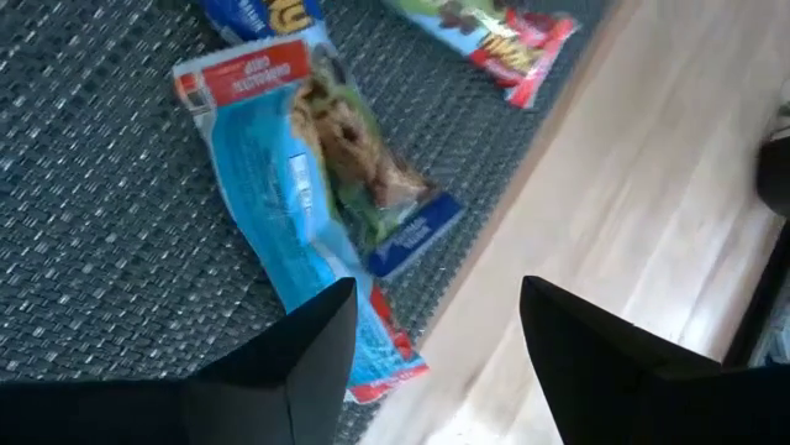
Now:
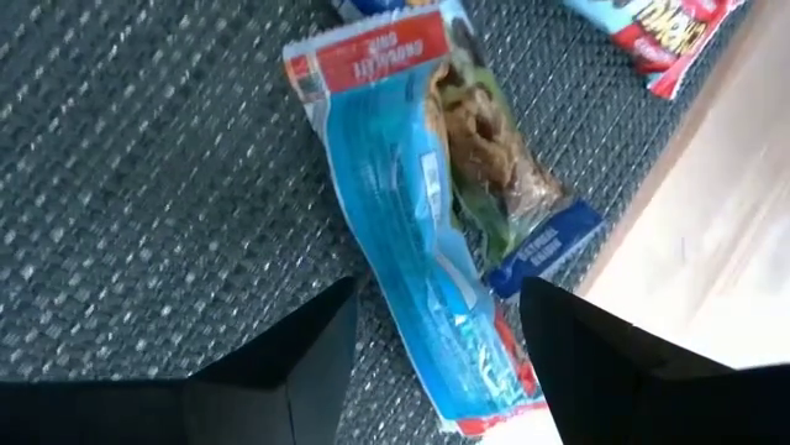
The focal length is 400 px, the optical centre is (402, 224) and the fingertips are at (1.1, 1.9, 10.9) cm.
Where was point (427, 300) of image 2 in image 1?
[306, 279]
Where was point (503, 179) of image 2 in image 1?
[367, 176]
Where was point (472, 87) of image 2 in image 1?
[334, 100]
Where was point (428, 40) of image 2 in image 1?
[294, 63]
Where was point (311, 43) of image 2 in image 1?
[197, 64]
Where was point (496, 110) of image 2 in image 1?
[357, 119]
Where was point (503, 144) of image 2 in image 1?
[364, 146]
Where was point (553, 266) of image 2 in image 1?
[422, 248]
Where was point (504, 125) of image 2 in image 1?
[364, 131]
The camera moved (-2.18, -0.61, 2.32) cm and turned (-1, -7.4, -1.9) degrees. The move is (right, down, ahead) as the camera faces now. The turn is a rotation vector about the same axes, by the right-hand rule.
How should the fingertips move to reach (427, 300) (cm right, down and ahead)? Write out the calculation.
Same point in image 1: (306, 279)
Lens distortion: small
Without the rotation = (306, 279) rotated by (1, 7.4, 1.9) degrees = (358, 268)
Parallax in x = 358 − 427 = -69 px
Pixels from centre = 358 − 402 = -44 px
Depth = (focal length × move right − pixels from centre × move ahead) ÷ parallax = (400 × (-2.18) − (-44) × 2.32) ÷ (-69) = (-872 − (-102.08)) ÷ (-69) = -769.92 ÷ (-69) = 11.2 cm
Right of the camera = (x − centre x) × depth ÷ focal length = (427 − 402) × 11.2 ÷ 400 = 0.7 cm
Down from the camera = (y − centre y) × depth ÷ focal length = (300 − 224) × 11.2 ÷ 400 = 2.1 cm
From the fingertips = (right, down, depth) − fingertips = (0.7, 2.1, 11.2) − (1.1, 1.9, 10.9) = (-0.4, 0.2, 0.3) cm
Between the fingers? yes
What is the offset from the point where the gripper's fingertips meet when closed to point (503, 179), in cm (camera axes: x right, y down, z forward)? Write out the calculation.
Same point in image 1: (367, 176)
Lens distortion: small
Without the rotation = (367, 176) rotated by (1, 7.4, 1.9) degrees = (420, 169)
Parallax in x = 420 − 503 = -83 px
Pixels from centre = 420 − 402 = 18 px
Depth = (focal length × move right − pixels from centre × move ahead) ÷ parallax = (400 × (-2.18) − 18 × 2.32) ÷ (-83) = (-872 − 41.76) ÷ (-83) = -913.76 ÷ (-83) = 11.0 cm
Right of the camera = (x − centre x) × depth ÷ focal length = (503 − 402) × 11.0 ÷ 400 = 2.8 cm
Down from the camera = (y − centre y) × depth ÷ focal length = (179 − 224) × 11.0 ÷ 400 = -1.2 cm
From the fingertips = (right, down, depth) − fingertips = (2.8, -1.2, 11.0) − (1.1, 1.9, 10.9) = (1.7, -3.1, 0.1) cm
Between the fingers? no
